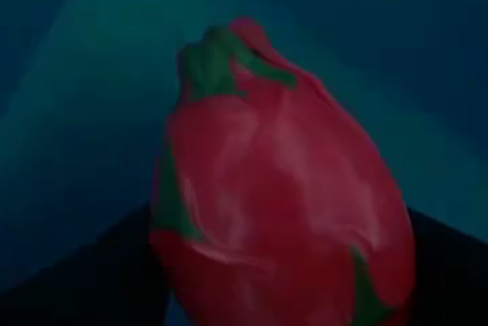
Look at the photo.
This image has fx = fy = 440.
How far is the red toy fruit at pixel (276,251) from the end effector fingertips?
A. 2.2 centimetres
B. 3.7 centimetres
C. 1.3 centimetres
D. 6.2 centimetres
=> B
